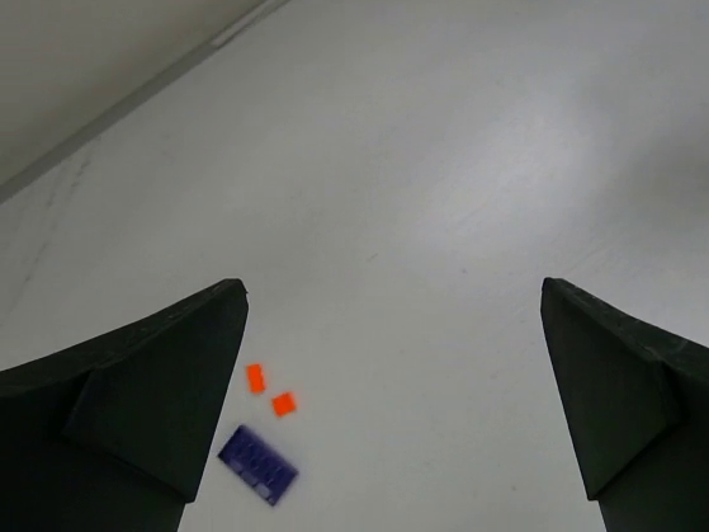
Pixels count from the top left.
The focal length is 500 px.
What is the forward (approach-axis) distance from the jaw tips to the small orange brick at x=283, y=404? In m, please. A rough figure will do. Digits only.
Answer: 0.07
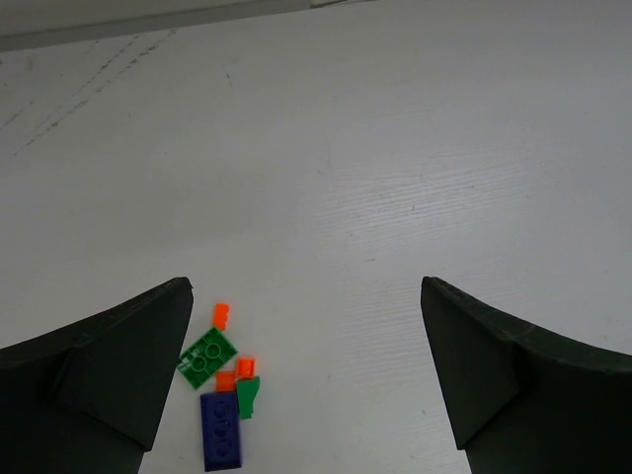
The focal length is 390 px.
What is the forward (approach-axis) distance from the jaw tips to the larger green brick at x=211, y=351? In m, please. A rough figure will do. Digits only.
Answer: 0.06
